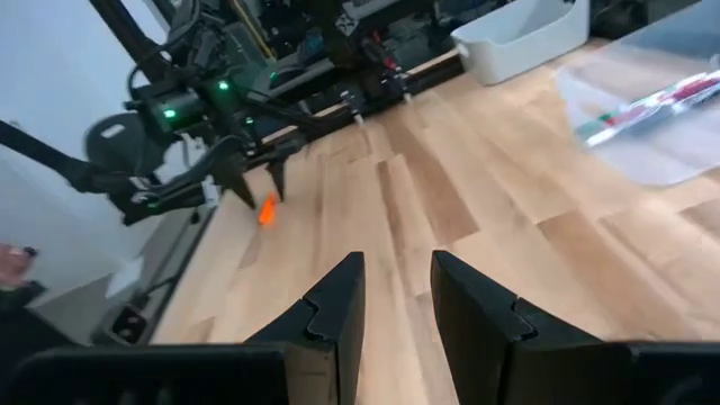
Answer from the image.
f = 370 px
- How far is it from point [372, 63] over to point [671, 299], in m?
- Approx. 0.612 m.
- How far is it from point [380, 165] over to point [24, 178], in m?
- Approx. 3.027 m.
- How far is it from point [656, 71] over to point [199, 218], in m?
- Approx. 0.746 m.
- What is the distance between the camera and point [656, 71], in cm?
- Approx. 44.2 cm.
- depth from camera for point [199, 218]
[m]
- Approx. 0.694 m.
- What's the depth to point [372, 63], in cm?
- Approx. 71.0 cm.
